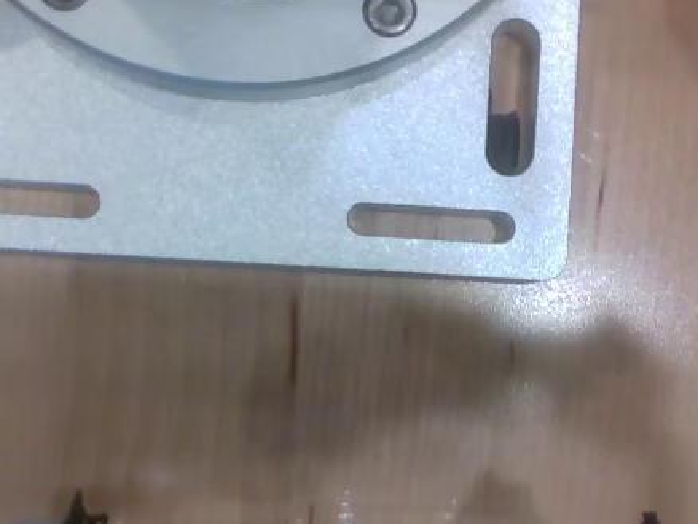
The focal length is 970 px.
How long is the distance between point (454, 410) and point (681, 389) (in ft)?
0.146

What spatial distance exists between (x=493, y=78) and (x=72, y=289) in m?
0.087

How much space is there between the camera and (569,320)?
18.7 cm

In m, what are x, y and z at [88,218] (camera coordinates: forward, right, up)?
(0.176, -0.047, 0.008)

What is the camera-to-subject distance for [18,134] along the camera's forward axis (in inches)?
6.89

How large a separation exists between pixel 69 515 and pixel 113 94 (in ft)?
0.252

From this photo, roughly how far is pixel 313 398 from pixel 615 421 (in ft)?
0.192

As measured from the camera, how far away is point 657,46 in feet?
0.623

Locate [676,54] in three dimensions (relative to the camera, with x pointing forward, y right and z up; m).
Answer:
(0.190, 0.064, 0.040)

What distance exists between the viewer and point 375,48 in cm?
16.9

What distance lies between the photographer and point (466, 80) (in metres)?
0.179

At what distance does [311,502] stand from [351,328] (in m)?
0.034

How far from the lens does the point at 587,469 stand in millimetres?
185

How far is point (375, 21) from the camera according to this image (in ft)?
0.547

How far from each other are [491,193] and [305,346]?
45 mm

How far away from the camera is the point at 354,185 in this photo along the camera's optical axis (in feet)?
0.587

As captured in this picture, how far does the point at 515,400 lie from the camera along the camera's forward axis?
0.185 m

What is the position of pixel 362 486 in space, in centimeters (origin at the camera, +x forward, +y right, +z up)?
(18.2, 0.3, -4.3)
